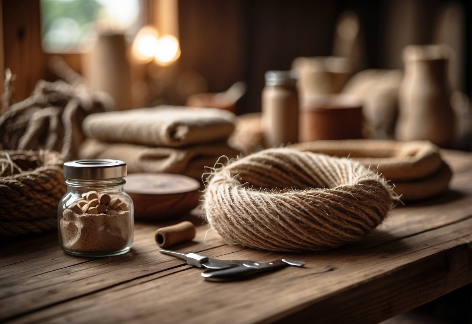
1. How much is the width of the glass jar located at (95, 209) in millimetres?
77 millimeters
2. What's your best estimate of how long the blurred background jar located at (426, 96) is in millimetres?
168 millimeters
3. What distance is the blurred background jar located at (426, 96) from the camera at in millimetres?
1300 millimeters
